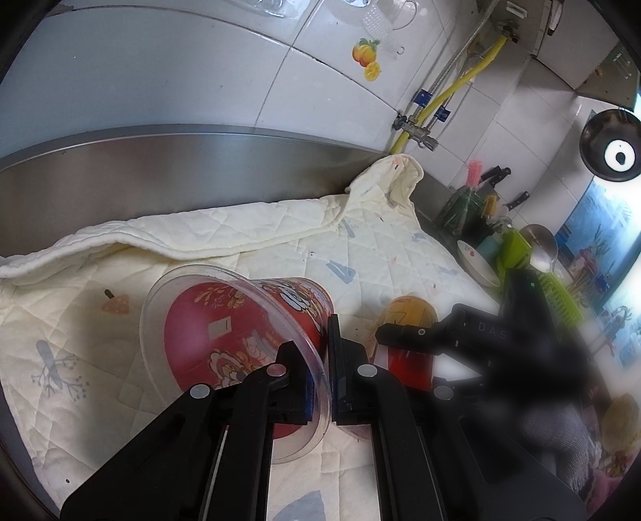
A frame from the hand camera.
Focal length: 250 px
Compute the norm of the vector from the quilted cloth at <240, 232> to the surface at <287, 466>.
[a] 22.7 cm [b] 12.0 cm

[a] 22.7 cm

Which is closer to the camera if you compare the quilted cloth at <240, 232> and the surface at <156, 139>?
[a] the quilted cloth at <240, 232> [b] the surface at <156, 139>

[b] the surface at <156, 139>

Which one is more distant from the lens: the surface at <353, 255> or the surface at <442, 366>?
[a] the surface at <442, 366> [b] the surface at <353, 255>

[b] the surface at <353, 255>

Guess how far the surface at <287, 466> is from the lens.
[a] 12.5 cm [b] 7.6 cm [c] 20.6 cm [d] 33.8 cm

[a] 12.5 cm

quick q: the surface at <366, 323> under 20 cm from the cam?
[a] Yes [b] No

[b] No

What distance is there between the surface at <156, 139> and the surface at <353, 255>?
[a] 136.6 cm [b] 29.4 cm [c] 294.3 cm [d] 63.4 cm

[b] 29.4 cm

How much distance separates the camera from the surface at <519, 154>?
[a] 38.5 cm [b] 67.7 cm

[b] 67.7 cm

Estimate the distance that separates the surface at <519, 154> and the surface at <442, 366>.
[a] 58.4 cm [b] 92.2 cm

[b] 92.2 cm

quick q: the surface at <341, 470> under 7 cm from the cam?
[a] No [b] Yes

[a] No

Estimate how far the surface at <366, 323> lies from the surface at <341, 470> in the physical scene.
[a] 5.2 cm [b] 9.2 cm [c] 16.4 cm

[c] 16.4 cm

